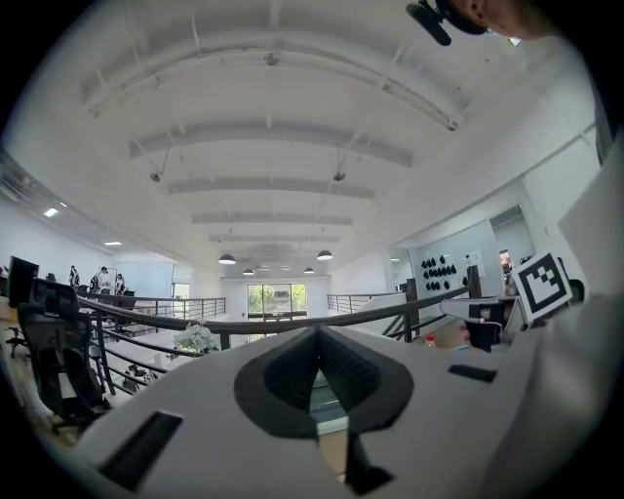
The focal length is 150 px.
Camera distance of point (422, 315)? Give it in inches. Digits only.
150.3
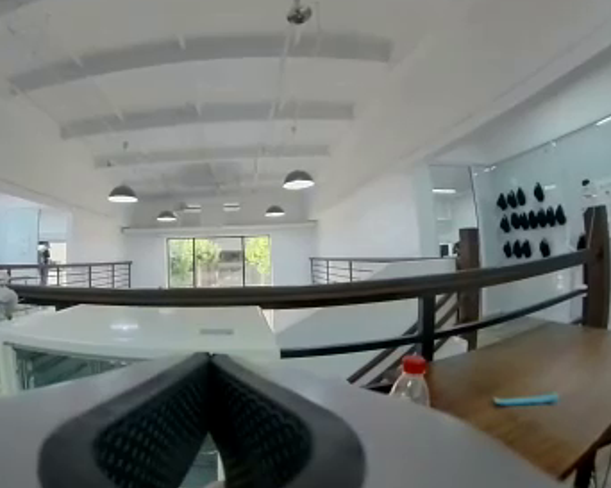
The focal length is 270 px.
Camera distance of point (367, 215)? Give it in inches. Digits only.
206.4
